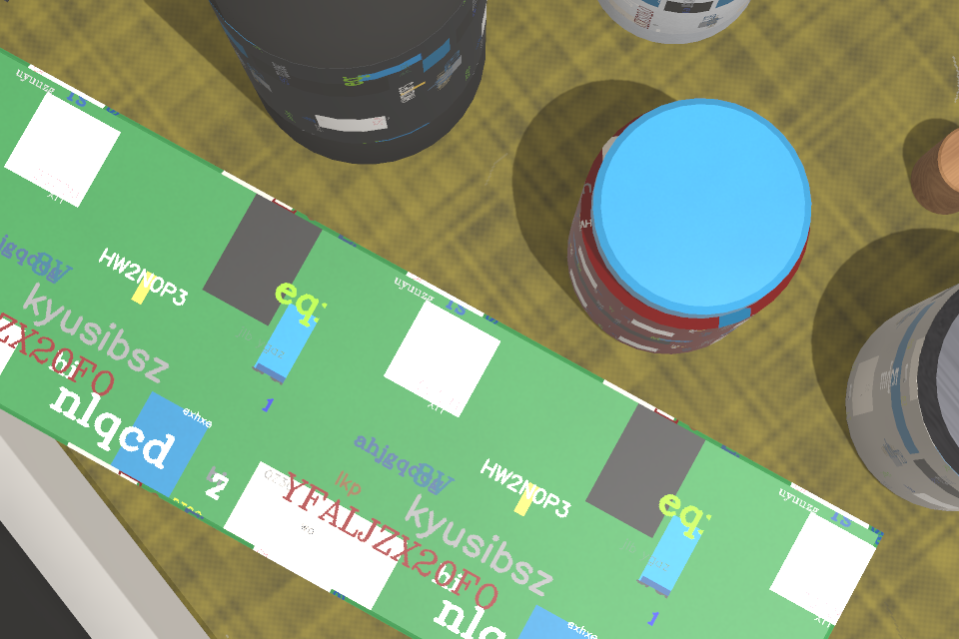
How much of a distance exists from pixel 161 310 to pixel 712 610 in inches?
4.19

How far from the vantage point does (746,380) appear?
27.35 inches

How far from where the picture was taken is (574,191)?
0.700 meters

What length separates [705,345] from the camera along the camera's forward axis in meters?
0.681

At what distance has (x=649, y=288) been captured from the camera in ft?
1.907

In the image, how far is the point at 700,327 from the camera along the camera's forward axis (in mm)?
600

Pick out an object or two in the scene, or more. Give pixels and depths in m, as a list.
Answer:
- jar (688, 226): 0.583 m

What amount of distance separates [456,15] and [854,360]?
0.207 metres

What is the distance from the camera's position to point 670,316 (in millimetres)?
598

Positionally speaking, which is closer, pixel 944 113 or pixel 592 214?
pixel 592 214

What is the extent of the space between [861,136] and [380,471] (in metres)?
0.366

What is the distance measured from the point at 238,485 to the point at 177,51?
354mm

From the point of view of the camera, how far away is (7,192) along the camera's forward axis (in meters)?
0.378

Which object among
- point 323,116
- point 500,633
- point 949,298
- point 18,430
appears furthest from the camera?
point 18,430

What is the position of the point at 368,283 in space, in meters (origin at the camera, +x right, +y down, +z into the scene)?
(-0.019, -0.006, 0.377)

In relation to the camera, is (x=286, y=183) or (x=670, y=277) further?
(x=286, y=183)

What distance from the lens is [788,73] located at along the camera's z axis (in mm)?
703

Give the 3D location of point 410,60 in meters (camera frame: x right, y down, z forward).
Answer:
(-0.018, -0.066, 0.563)
